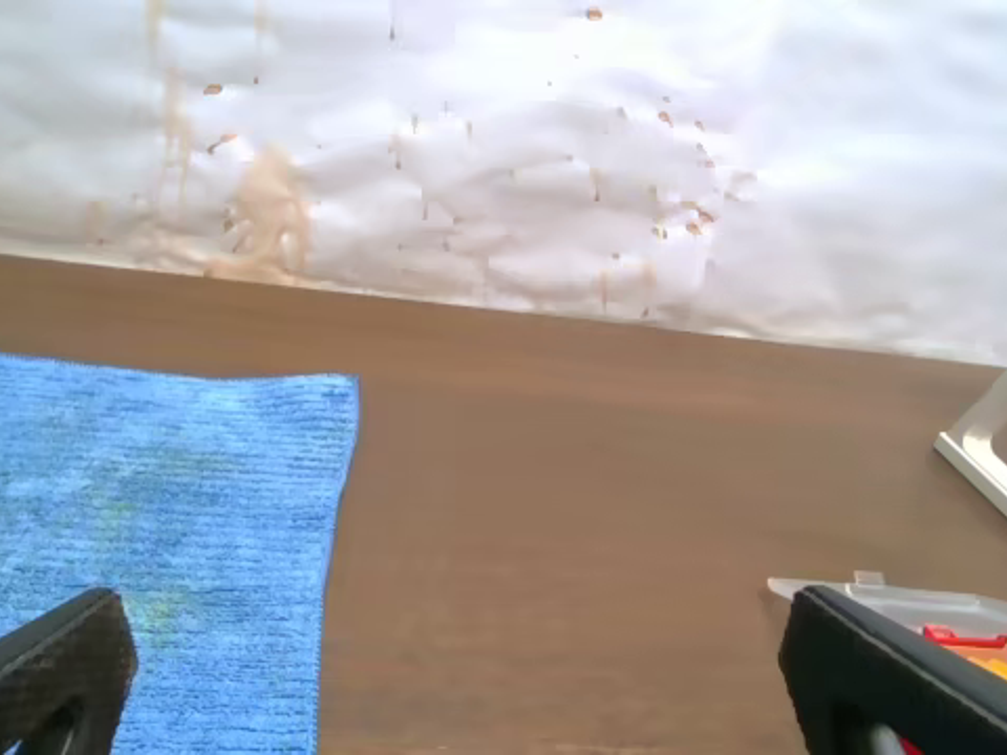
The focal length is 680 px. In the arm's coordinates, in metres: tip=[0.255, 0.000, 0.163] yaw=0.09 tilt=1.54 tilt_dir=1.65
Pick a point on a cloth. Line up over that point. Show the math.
Cloth: at (9, 481)
Going straight down, the gripper lands: below the image
Error right in the image ≈ -0.217 m
Error up in the image ≈ 0.200 m
Image right, in the arm's axes = (cos(yaw), sin(yaw)) = (cos(0.09), sin(0.09)) = (0.996, 0.090)
Image up, in the arm's axes = (-sin(yaw), cos(yaw)) = (-0.090, 0.996)
Move = error right · image right + error up · image up = -0.217 · (0.996, 0.090) + 0.200 · (-0.090, 0.996) = (-0.234, 0.180) m
Target = tip + move = (0.255, 0.000) + (-0.234, 0.180) = (0.021, 0.180) m
Distance to move = √((-0.234)² + 0.180²) = 0.295 m
Already lined up (within 0.02 m)? 0.295 ≥ 0.02, so no
